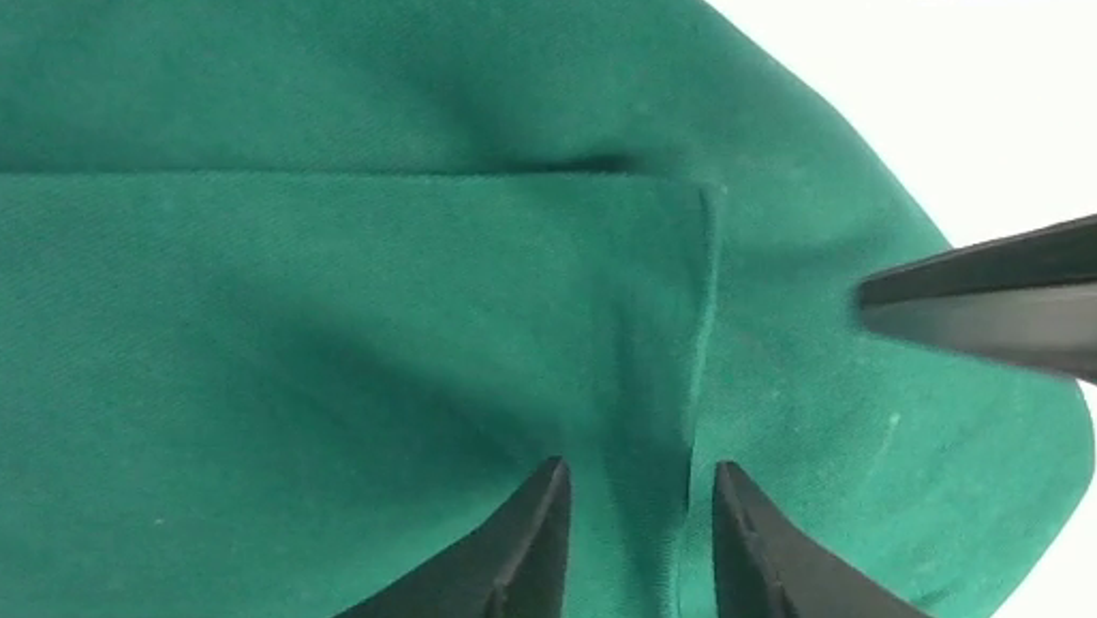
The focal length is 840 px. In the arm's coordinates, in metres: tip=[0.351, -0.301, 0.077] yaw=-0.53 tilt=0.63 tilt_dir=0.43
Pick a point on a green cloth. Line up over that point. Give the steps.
Green cloth: at (377, 189)
Going straight down, the gripper lands at: (628, 474)
Offset right in the picture ≈ -0.038 m
Offset up in the picture ≈ 0.052 m
Picture right, in the arm's axes = (cos(yaw), sin(yaw)) = (cos(-0.53), sin(-0.53)) = (0.863, -0.506)
Picture up, in the arm's axes = (-sin(yaw), cos(yaw)) = (0.506, 0.863)
Move = offset right · picture right + offset up · picture up = -0.038 · (0.863, -0.506) + 0.052 · (0.506, 0.863) = (-0.006, 0.064) m
Target = tip + move = (0.351, -0.301) + (-0.006, 0.064) = (0.345, -0.237) m
Distance to move = √((-0.006)² + 0.064²) = 0.064 m
Already lined up (within 0.02 m)? 0.064 ≥ 0.02, so no
